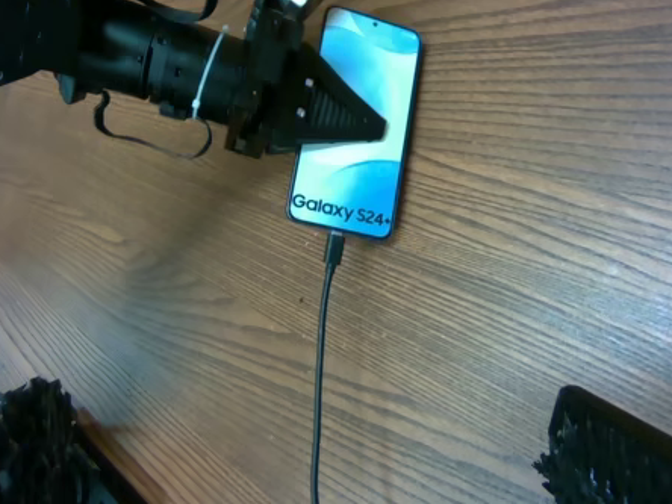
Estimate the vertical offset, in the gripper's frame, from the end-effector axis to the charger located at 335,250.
Down by 88 mm.

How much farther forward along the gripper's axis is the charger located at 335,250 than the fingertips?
241 mm.

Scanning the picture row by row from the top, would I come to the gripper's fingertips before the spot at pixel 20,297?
No.

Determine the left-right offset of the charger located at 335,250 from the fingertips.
Right by 13 mm.

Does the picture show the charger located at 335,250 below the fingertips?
No.

